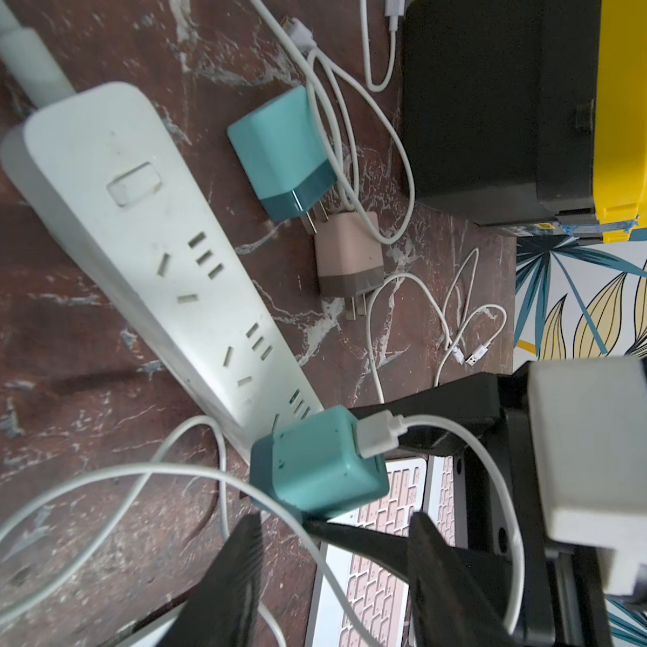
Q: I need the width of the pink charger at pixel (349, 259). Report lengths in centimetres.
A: about 4.3 cm
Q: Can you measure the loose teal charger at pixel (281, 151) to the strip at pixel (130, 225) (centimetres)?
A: about 7.5 cm
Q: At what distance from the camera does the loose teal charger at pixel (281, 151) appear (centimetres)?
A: about 16.1 cm
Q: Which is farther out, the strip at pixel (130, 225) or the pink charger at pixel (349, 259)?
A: the pink charger
